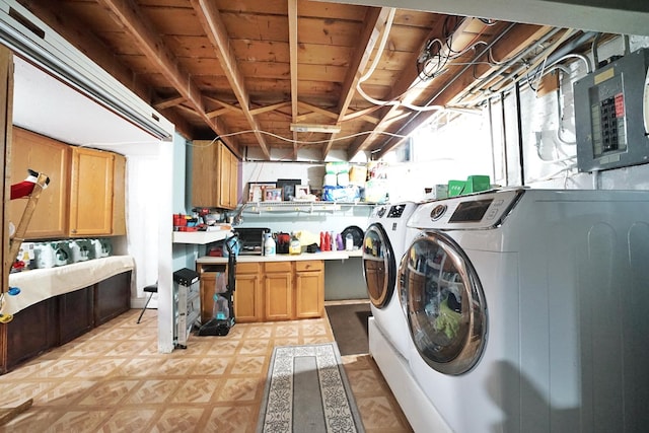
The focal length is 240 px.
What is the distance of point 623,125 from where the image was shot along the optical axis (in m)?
1.20

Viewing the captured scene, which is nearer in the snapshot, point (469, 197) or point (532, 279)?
point (532, 279)

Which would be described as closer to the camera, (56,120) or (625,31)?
(625,31)

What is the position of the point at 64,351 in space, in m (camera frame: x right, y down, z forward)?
(-2.46, 1.28, 2.30)

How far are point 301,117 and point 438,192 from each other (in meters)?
1.42

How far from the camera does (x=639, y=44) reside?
1.22 m

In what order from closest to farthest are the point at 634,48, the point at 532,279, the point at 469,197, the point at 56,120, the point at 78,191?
1. the point at 532,279
2. the point at 469,197
3. the point at 634,48
4. the point at 56,120
5. the point at 78,191

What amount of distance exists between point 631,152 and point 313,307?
283cm

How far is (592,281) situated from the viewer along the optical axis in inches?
33.1

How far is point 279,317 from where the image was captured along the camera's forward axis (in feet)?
9.63

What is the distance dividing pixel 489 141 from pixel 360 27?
4.92 ft

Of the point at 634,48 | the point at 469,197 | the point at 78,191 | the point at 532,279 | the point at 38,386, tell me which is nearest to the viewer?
the point at 532,279

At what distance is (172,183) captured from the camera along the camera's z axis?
2.41m

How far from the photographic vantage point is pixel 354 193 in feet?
11.5

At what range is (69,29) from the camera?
137 cm

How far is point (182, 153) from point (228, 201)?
744 mm

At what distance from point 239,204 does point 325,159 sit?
143 cm

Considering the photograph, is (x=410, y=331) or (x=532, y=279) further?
(x=410, y=331)

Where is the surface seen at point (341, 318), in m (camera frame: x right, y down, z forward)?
(0.21, 1.26, 3.00)

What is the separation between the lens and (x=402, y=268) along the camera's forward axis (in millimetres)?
1403

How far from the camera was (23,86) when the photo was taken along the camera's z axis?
1607 mm

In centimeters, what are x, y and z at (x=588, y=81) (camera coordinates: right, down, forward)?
(143, -73, 132)

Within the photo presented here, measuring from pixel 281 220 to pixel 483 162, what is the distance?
8.40ft
